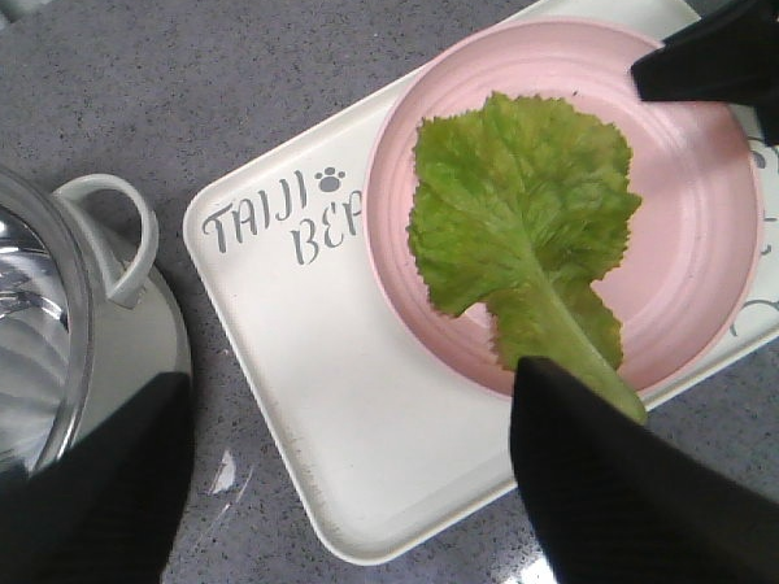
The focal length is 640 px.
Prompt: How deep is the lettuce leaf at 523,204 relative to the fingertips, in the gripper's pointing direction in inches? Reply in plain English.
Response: The approach depth from the fingertips to the lettuce leaf at 523,204 is about 8.3 inches.

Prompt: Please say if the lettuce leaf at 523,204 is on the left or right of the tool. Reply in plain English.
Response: With respect to the fingers, the lettuce leaf at 523,204 is located on the right.

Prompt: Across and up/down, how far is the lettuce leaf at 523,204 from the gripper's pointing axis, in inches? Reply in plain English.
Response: Aligning the claw with the lettuce leaf at 523,204 in the tool frame takes 3.6 inches to the right and 1.2 inches down.

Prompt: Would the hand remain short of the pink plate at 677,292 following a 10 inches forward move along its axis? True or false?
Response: false

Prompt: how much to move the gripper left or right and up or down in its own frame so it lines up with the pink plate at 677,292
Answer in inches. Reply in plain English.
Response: To line the gripper up with the pink plate at 677,292 in its own frame, it should move 7.2 inches to the right and 3.2 inches down.

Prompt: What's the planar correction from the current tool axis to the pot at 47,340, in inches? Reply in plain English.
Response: The in-plane displacement from the gripper axis to the pot at 47,340 amounts to 7.3 inches to the left and 5.3 inches down.

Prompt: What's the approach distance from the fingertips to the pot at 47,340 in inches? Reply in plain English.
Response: The remaining forward travel before the fingers are even with the pot at 47,340 is 10.2 inches.

